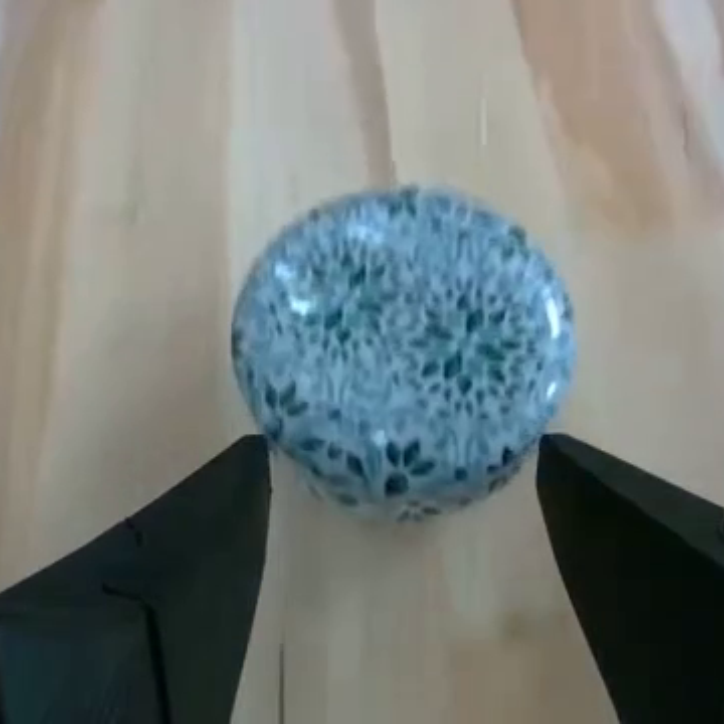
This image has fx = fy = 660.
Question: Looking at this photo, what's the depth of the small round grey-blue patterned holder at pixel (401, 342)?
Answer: It's 10 centimeters away.

